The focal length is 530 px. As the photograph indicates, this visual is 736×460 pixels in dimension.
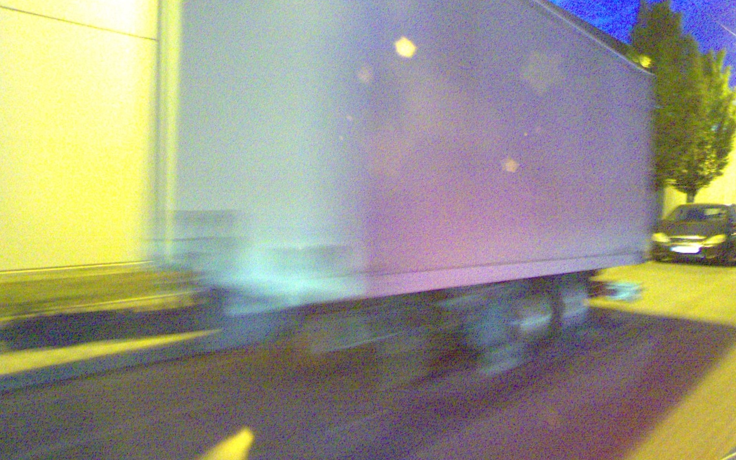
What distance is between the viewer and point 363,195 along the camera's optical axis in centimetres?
335

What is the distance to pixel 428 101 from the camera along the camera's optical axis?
3.86 meters

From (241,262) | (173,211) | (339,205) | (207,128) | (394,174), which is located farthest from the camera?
(173,211)

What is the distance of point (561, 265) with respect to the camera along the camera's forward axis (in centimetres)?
549

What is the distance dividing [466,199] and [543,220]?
135 centimetres

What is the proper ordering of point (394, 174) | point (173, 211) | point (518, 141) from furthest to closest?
point (518, 141) > point (173, 211) > point (394, 174)

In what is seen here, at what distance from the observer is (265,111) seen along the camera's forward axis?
11.9ft

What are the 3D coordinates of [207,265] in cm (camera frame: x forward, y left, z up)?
(383, 119, -26)

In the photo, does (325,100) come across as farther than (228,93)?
No

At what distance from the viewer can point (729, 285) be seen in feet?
33.4

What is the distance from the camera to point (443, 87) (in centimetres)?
395

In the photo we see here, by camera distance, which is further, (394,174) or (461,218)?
(461,218)

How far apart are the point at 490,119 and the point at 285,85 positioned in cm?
186

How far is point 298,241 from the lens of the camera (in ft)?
11.2

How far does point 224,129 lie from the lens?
396cm

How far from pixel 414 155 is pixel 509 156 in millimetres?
1329

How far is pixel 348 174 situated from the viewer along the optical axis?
3221 mm

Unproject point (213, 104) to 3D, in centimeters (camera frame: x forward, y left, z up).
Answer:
(408, 124, 97)

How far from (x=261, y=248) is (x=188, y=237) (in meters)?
0.59

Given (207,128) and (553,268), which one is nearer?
(207,128)

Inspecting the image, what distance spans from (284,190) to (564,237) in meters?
3.27

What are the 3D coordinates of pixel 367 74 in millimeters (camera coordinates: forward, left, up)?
(3327, 7, 952)

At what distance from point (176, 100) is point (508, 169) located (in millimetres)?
3001
